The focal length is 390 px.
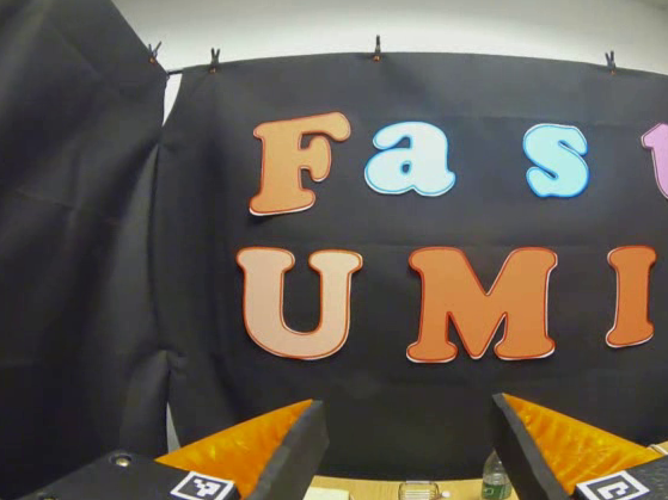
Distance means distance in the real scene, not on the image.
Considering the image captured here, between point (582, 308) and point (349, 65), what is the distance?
98.9 cm

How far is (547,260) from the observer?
835mm

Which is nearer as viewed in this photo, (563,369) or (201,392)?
(563,369)

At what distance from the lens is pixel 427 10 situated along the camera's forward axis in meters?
1.48

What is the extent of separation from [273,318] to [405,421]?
453mm

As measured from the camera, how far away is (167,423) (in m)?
0.98

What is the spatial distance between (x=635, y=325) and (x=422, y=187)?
0.71m

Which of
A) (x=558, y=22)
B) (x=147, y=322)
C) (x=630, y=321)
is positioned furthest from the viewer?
(x=558, y=22)

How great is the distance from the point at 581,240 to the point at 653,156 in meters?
0.40

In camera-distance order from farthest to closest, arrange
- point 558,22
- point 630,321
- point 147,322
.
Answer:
point 558,22, point 147,322, point 630,321

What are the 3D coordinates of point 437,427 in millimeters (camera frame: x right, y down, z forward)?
(241, 527, 861)

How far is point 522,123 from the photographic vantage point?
872 millimetres

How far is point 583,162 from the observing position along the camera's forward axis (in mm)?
835

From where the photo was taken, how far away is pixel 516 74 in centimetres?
87.2

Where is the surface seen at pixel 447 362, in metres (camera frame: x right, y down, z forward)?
(0.267, 0.320, 0.876)

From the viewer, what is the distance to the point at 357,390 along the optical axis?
923 millimetres

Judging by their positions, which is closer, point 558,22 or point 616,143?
point 616,143

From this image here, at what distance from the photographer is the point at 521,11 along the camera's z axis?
4.684 ft

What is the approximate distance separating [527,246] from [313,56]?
33.78 inches

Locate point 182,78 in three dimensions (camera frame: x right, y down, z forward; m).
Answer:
(-0.521, -0.604, 1.057)

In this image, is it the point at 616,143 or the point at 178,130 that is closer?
the point at 616,143

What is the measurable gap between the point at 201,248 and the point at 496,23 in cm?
174.3

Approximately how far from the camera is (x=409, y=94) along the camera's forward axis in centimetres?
93.1
